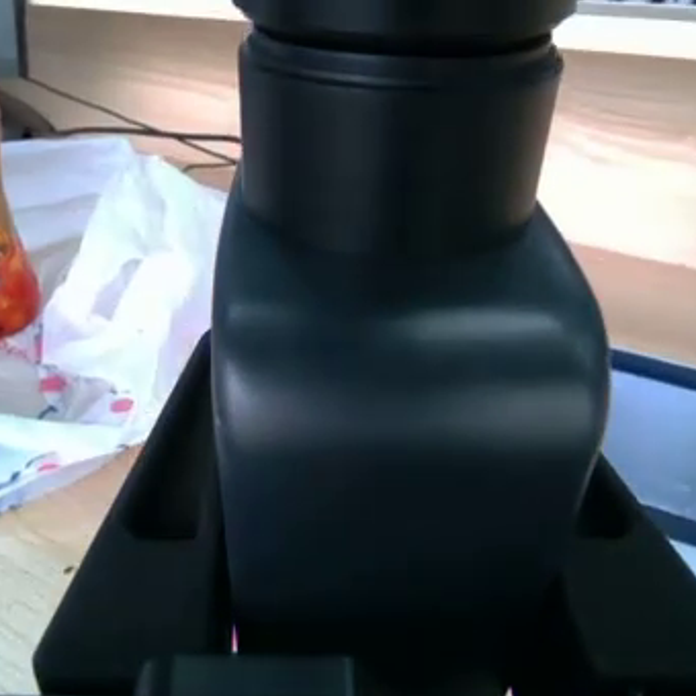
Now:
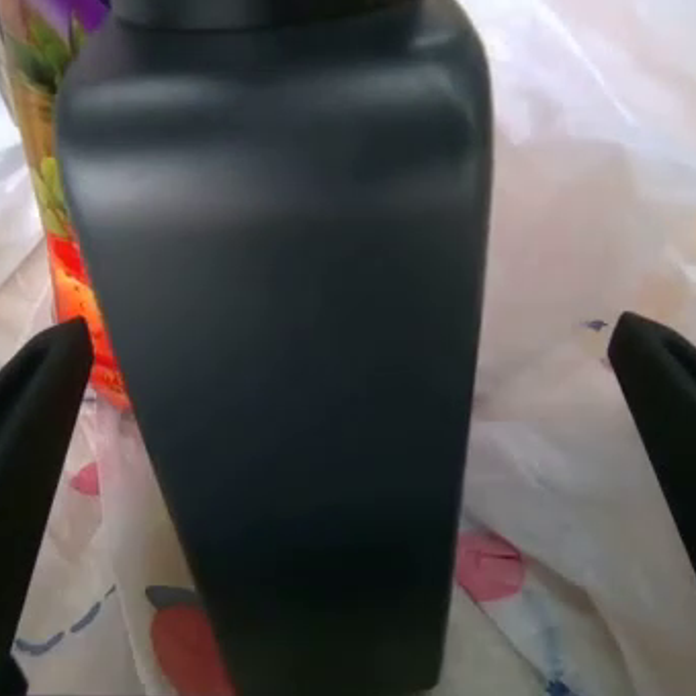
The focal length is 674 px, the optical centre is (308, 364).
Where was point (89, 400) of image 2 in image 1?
out of view
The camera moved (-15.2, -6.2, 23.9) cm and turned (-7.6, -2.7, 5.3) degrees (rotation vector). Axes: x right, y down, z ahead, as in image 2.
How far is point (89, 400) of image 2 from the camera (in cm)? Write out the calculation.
In image 1: out of view, so can't triangulate
Depth ≈ 16.3 cm
